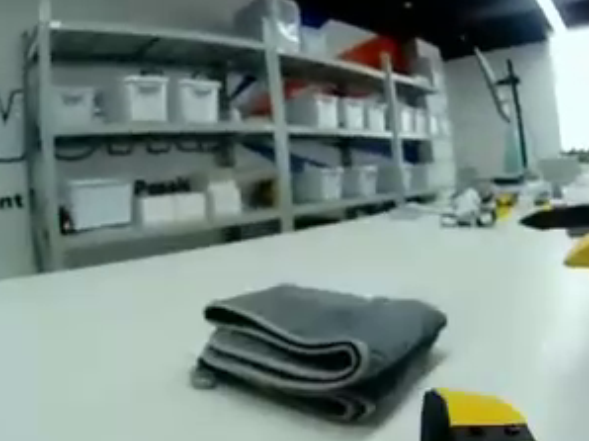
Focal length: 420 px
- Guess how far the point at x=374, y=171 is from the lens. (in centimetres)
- I'd say 388.7 centimetres.
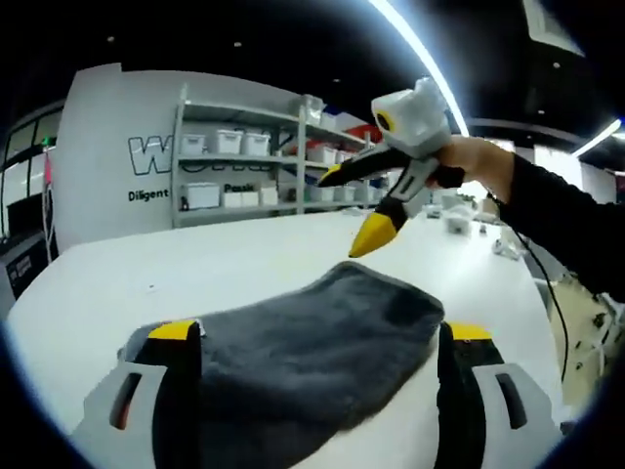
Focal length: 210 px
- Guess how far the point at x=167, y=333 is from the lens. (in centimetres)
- I'd say 7.6 centimetres.
